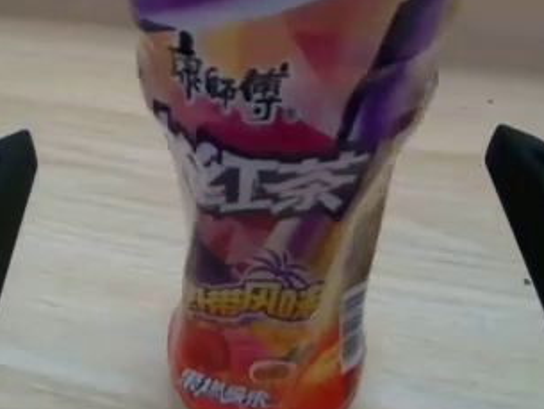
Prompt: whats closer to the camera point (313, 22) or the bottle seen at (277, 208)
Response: Point (313, 22).

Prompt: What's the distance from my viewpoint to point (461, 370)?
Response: ~22.3 cm.

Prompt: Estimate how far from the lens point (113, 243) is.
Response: ~25.5 cm.

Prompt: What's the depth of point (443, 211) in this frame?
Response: ~27.7 cm.

